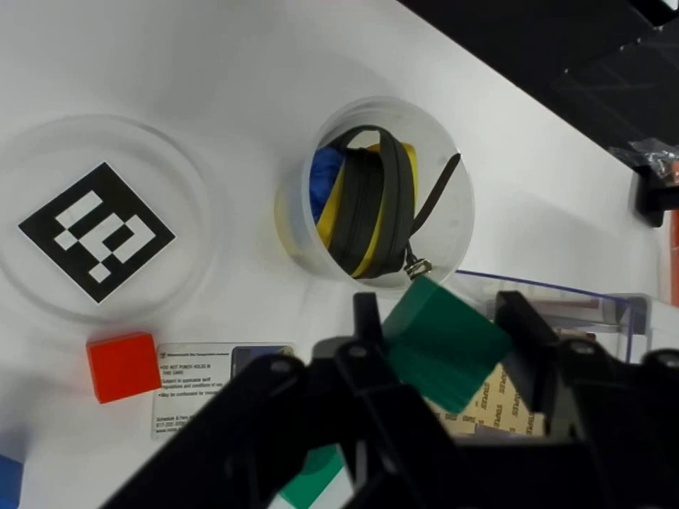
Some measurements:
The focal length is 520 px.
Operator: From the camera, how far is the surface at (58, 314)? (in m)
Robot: 0.270
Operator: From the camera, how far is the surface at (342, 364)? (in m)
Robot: 0.121
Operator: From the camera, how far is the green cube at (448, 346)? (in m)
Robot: 0.149
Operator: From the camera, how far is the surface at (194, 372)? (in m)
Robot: 0.301
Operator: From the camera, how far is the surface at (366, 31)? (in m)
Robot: 0.382
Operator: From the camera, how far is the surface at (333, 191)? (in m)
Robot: 0.298
